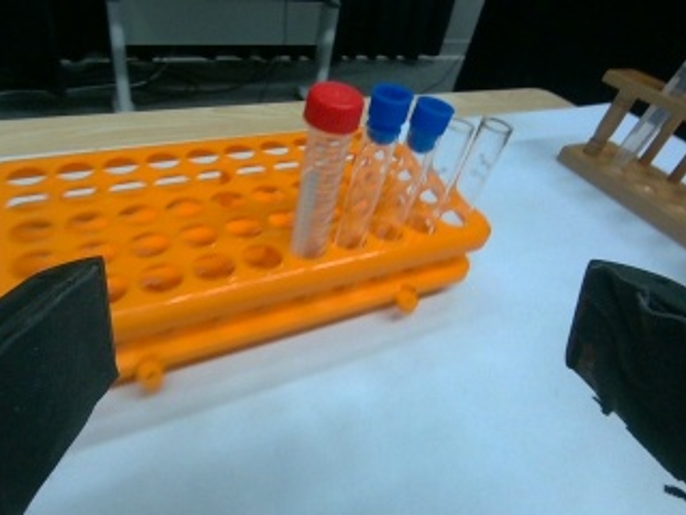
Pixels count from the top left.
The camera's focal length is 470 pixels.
required jaw opening for the red cap at x=335, y=101 (inches) ... 0.8
more remote of the red cap at x=335, y=101 and the orange rack at x=181, y=209 ... orange rack
